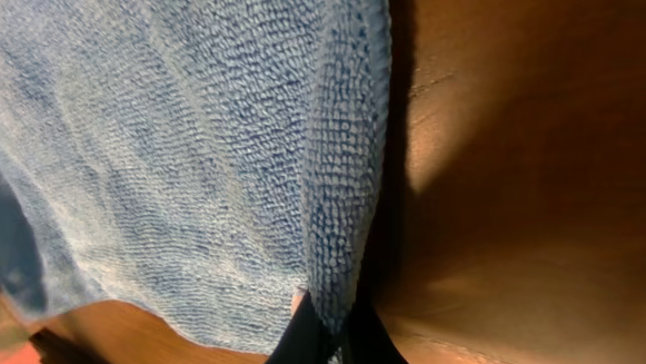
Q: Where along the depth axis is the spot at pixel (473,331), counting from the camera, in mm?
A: 72
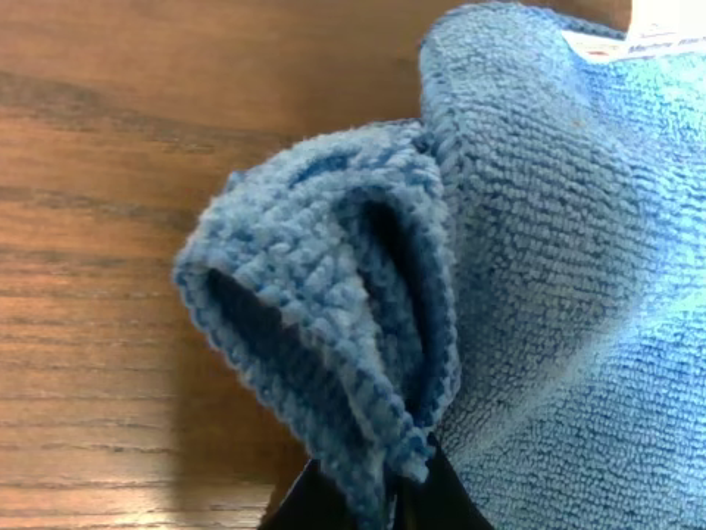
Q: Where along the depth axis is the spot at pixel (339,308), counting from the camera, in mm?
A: 73
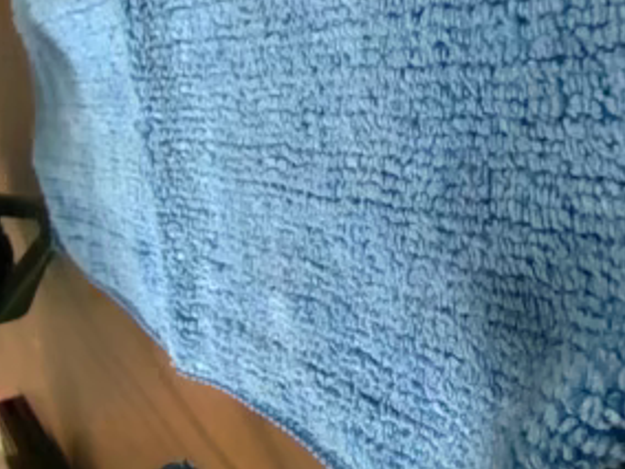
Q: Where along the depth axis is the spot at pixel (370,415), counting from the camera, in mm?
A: 125
